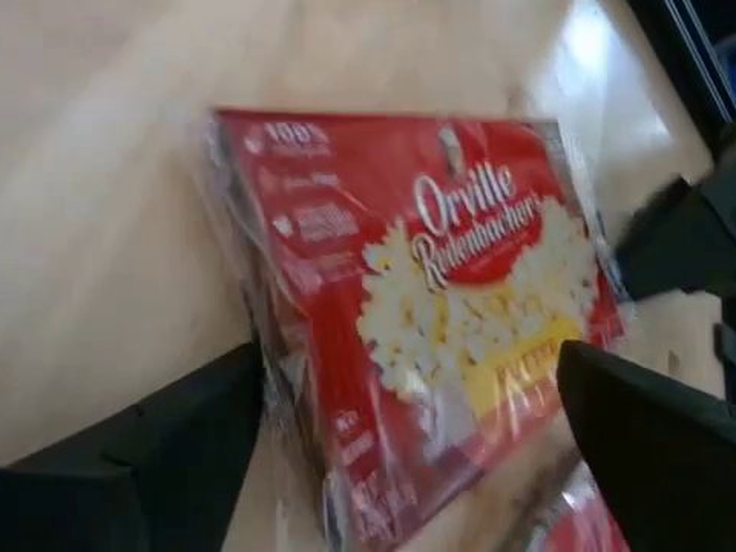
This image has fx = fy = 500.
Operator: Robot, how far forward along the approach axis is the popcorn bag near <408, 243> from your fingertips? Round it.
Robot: around 3 cm
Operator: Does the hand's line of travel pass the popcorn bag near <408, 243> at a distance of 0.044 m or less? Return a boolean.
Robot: true
